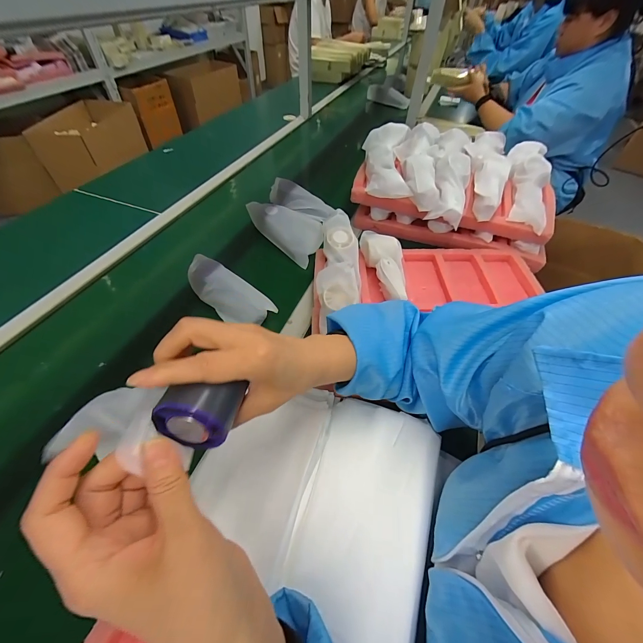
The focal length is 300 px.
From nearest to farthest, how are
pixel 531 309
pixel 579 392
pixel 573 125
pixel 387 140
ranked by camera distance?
pixel 579 392 < pixel 531 309 < pixel 387 140 < pixel 573 125

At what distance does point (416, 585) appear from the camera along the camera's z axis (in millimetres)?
271

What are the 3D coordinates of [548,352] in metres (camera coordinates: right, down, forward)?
(0.143, 0.020, 0.187)

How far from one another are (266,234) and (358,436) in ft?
1.622

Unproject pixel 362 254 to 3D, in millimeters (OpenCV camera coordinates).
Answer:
(84, -139, 614)

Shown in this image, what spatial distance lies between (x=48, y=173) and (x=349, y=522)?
220.3 centimetres

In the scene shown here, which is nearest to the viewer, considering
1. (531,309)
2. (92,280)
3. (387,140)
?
(531,309)

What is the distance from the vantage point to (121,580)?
0.141 meters

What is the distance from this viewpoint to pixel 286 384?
0.248m

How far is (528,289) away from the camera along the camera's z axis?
588 millimetres

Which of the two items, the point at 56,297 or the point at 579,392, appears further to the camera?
the point at 56,297

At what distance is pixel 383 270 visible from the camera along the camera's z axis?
554 millimetres

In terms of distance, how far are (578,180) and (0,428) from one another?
1.672m

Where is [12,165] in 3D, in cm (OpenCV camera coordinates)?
(-155.8, -78.5, 149.5)

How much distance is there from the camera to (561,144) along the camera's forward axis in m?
0.998

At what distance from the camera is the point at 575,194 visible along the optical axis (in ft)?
3.703

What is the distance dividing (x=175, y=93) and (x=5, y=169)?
1.259 m

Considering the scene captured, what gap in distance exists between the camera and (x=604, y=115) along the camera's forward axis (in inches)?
36.81

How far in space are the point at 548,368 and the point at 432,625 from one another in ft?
0.757

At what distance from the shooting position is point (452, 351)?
295 millimetres

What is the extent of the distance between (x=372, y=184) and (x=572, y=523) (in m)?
0.604

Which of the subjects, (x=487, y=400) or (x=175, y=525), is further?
(x=487, y=400)

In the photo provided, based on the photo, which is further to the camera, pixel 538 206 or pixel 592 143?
pixel 592 143
